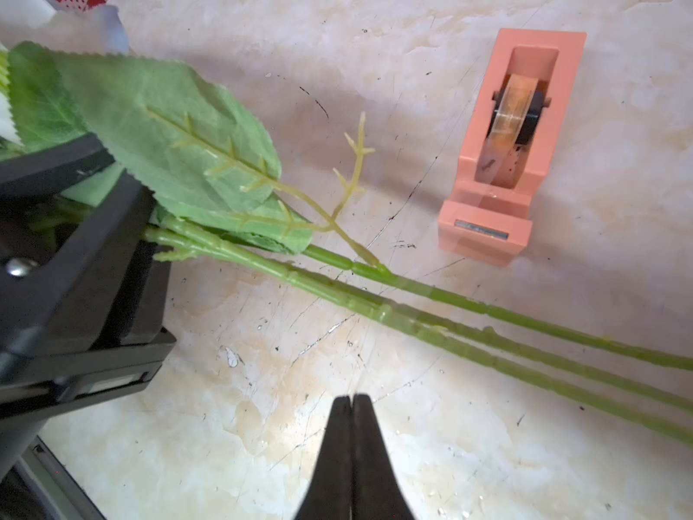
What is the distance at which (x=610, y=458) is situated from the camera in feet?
0.523

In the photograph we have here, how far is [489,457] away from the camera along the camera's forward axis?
17.6 cm

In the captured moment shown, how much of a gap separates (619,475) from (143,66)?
276mm

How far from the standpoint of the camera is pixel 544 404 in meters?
0.173

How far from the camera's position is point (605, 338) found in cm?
17.0

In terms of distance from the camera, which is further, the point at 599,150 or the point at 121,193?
the point at 599,150

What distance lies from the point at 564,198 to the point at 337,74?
20.8cm

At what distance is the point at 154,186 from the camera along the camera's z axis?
0.094 m

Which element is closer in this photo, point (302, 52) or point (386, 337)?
point (386, 337)

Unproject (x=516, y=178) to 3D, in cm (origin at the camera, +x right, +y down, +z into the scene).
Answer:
(9.6, -4.3, 16.3)

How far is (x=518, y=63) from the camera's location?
0.166 meters

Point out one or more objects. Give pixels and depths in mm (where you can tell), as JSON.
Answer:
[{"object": "stems", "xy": [425, 311]}, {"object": "leaves", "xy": [165, 135], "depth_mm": 90}]

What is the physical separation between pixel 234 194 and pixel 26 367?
0.246 feet

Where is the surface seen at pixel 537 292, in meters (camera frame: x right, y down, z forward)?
(0.122, 0.019, 0.185)

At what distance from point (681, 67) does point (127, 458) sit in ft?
1.619

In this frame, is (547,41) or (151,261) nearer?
(151,261)

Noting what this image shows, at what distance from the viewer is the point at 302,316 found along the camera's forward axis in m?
0.229

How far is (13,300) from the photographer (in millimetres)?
85
